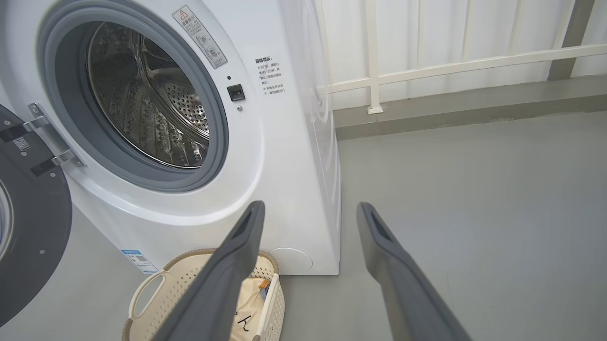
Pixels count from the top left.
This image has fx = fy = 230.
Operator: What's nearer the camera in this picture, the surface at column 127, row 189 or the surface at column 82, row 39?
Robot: The surface at column 82, row 39
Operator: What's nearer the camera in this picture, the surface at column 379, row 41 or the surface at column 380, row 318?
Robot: The surface at column 380, row 318
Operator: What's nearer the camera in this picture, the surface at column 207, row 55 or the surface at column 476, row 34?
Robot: The surface at column 207, row 55
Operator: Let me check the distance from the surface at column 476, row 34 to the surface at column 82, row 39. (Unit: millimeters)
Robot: 1229 mm
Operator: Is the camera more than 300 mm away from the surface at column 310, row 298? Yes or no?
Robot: Yes
